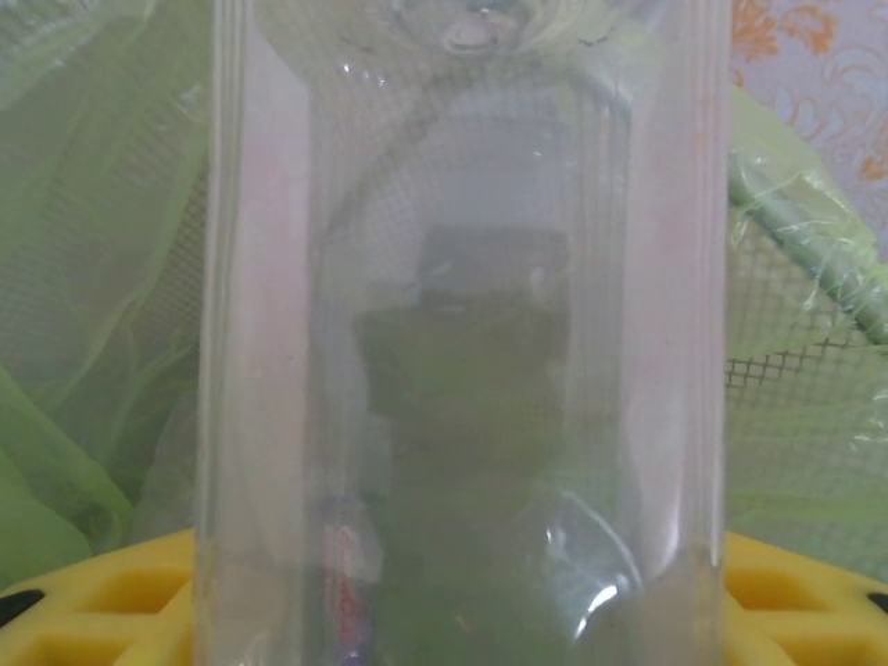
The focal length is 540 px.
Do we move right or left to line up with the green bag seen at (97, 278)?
left

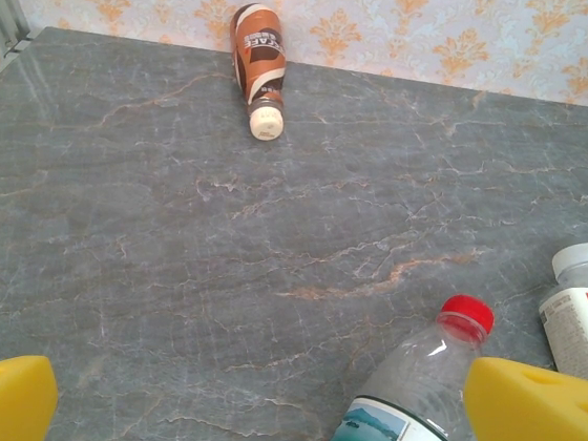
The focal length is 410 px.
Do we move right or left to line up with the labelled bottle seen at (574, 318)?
right

